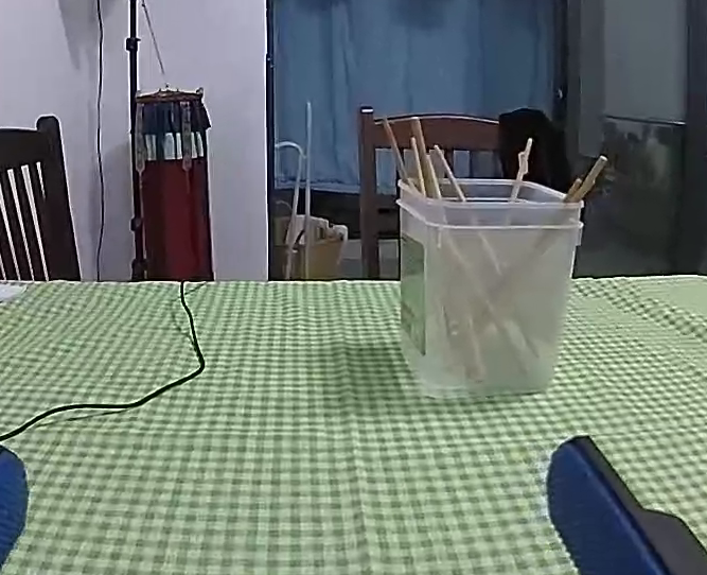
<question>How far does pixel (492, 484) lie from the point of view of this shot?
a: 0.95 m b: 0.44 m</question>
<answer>b</answer>
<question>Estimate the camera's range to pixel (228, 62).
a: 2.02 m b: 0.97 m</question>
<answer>a</answer>
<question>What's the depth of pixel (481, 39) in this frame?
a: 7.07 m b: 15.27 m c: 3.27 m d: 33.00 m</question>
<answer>c</answer>
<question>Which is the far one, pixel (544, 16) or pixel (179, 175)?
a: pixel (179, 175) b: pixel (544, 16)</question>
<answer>b</answer>
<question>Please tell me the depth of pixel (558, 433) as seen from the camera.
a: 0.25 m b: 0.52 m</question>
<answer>b</answer>
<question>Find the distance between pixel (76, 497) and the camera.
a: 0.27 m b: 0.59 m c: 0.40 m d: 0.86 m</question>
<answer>c</answer>
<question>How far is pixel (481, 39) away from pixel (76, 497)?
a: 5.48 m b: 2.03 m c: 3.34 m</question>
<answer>c</answer>
